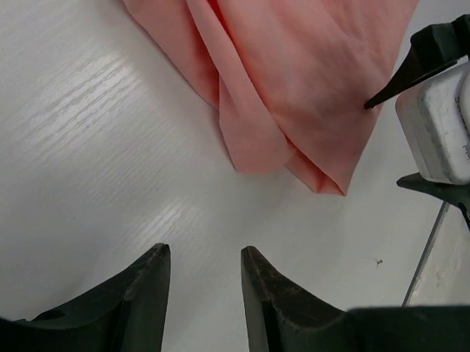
The cloth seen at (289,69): nearer than 3 in to the end effector's fingertips? Answer yes or no.
Answer: no
